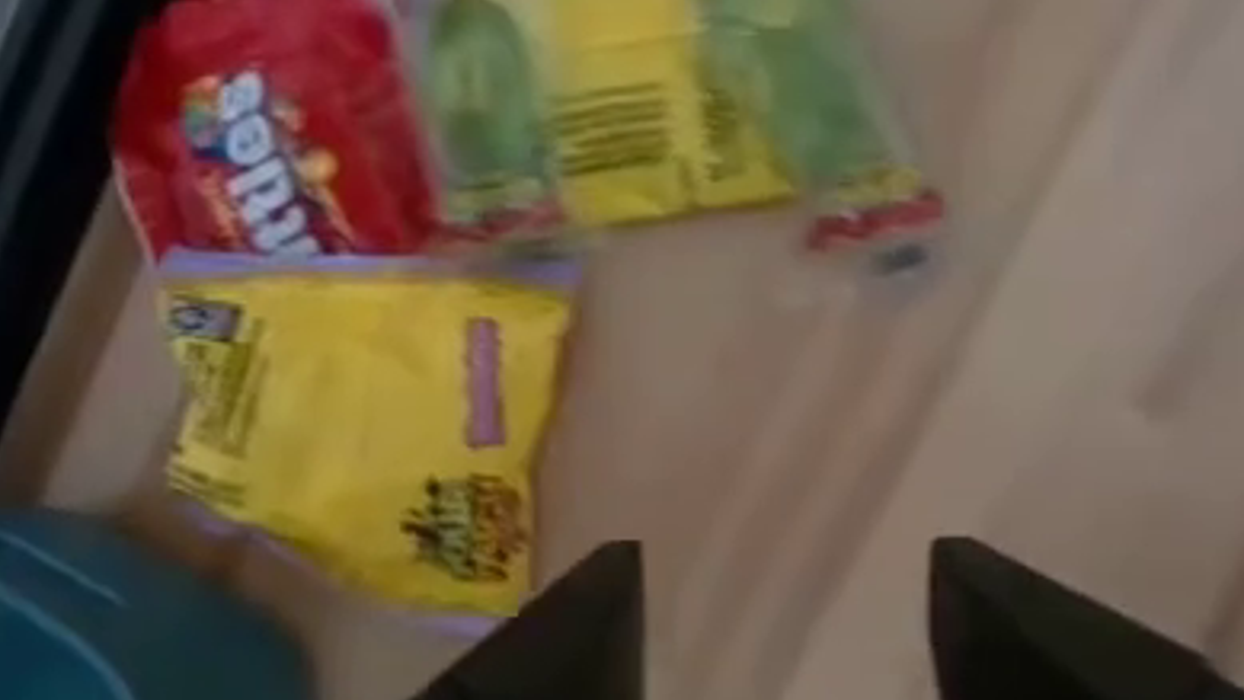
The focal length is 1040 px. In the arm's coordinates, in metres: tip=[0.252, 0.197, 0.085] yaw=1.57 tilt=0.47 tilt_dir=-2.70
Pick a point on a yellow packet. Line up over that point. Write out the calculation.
Yellow packet: pixel (359, 417)
Spot straight below the gripper: (833, 542)
Error right in the picture ≈ -0.086 m
Error up in the picture ≈ 0.024 m
Picture right, in the arm's axes = (cos(yaw), sin(yaw)) = (cos(1.57), sin(1.57)) = (0.001, 1.000)
Picture up, in the arm's axes = (-sin(yaw), cos(yaw)) = (-1.000, 0.001)
Move = error right * picture right + error up * picture up = -0.086 * (0.001, 1.000) + 0.024 * (-1.000, 0.001) = (-0.024, -0.086) m
Target = tip + move = (0.252, 0.197) + (-0.024, -0.086) = (0.228, 0.111) m
Distance to move = sqrt((-0.024)^2 + (-0.086)^2) = 0.089 m
Lined up to begin with (within 0.02 m)? 0.089 >= 0.02, so no
